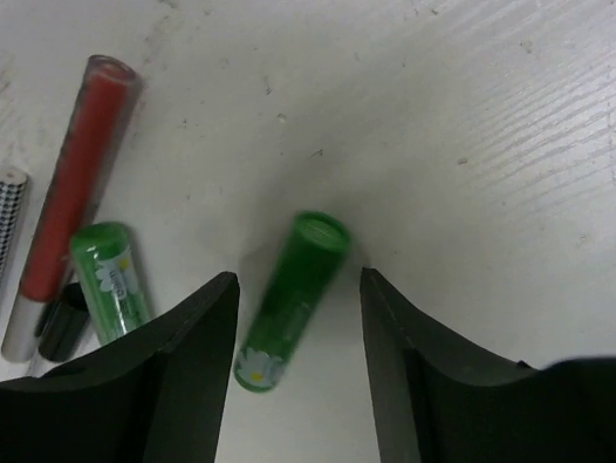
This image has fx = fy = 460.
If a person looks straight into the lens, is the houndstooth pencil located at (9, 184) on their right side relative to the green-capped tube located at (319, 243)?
yes

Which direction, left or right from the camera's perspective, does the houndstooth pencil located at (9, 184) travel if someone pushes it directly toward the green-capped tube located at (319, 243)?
right

